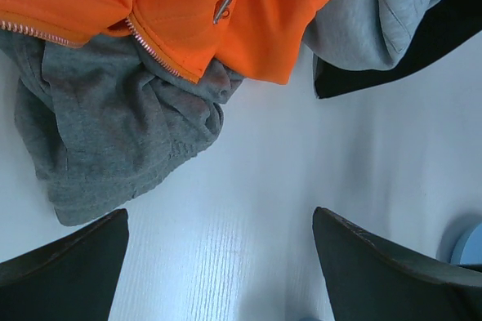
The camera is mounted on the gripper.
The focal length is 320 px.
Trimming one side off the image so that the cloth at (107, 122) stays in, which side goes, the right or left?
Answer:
right
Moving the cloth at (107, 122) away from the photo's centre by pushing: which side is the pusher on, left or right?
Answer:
right
